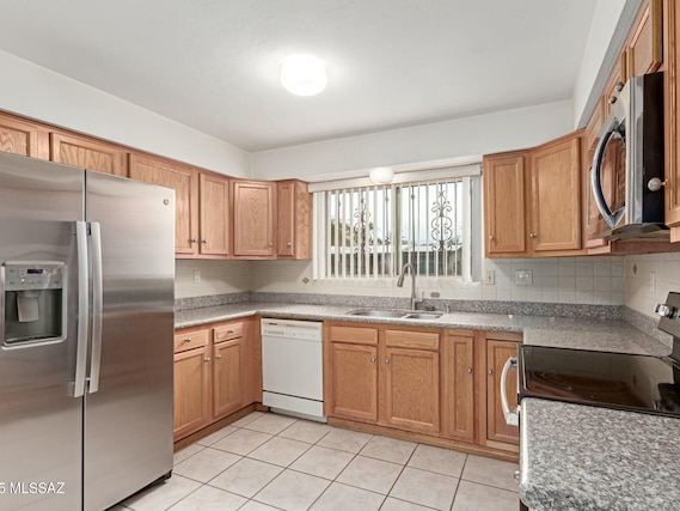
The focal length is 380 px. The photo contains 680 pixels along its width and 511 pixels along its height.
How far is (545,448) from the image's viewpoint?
2.63 feet

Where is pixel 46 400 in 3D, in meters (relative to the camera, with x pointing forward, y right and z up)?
(1.67, -1.28, -0.63)

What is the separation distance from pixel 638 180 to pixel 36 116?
274cm

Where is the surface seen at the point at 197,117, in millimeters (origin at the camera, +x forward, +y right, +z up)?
(2917, -1087, 1052)

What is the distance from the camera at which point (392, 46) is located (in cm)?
194

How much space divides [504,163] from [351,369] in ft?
6.18

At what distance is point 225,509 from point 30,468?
2.99 ft

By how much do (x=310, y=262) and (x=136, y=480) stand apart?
7.30 feet

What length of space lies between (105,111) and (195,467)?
234 cm

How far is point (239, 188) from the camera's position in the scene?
138 inches

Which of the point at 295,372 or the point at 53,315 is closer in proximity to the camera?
the point at 53,315

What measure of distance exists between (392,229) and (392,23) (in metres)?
1.89

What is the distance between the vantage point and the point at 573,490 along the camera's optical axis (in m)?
0.65

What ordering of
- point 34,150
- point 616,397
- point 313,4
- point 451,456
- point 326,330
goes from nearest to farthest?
point 616,397 < point 313,4 < point 34,150 < point 451,456 < point 326,330

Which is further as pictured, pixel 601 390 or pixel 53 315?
pixel 53 315

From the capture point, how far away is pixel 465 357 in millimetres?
2536

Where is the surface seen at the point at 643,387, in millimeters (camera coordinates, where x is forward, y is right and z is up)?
(1199, 968, -419)

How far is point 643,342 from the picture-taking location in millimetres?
1864

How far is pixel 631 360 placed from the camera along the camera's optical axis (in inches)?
59.5

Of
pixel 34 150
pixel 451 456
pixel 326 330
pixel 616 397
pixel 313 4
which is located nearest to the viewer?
pixel 616 397

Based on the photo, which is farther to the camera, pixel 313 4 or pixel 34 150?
pixel 34 150

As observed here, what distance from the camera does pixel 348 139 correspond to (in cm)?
335

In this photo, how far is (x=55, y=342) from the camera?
1.70 metres
